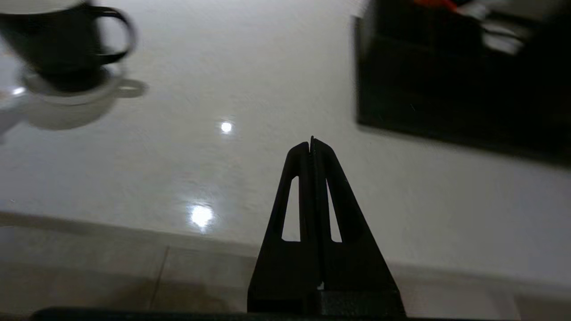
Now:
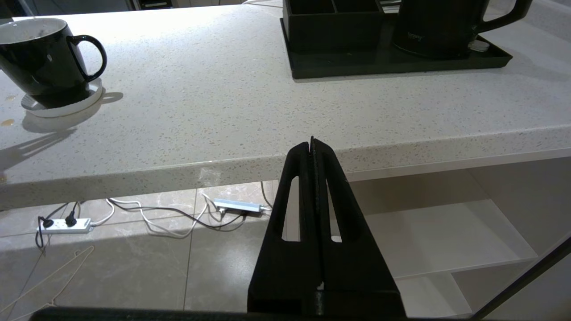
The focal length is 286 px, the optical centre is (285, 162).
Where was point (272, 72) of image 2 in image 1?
[332, 103]
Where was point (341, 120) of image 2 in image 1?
[402, 212]
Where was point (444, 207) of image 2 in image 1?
hidden
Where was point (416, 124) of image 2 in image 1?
[490, 245]
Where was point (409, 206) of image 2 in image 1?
hidden
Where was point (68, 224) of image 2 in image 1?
hidden
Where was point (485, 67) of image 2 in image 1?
out of view
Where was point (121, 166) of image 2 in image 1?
[128, 215]
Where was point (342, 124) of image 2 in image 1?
[403, 220]
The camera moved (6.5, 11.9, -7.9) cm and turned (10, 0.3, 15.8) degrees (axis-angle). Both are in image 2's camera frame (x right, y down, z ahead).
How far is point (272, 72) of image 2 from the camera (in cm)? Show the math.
Same point in image 1: (332, 103)
Lens distortion: small
Without the rotation = (332, 103) rotated by (-10, -0.3, -15.8) degrees = (319, 143)
Disparity in y = 143 - 72 = 71 px
Pixels from centre = 143 - 162 = -19 px
Depth = (focal length × move down - pixels from centre × move ahead) / disparity = (286 × 11.9 - (-19) × (-7.9)) / 71 = (3403.4 - 150.1) / 71 = 3253.3 / 71 = 45.8 cm
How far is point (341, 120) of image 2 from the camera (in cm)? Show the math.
Same point in image 1: (402, 212)
Lens distortion: small
Without the rotation = (402, 212) rotated by (-10, -0.3, -15.8) degrees = (421, 229)
Disparity in y = 229 - 120 = 109 px
Pixels from centre = 229 - 162 = 67 px
Depth = (focal length × move down - pixels from centre × move ahead) / disparity = (286 × 11.9 - 67 × (-7.9)) / 109 = (3403.4 - (-529.3)) / 109 = 3932.7 / 109 = 36.1 cm
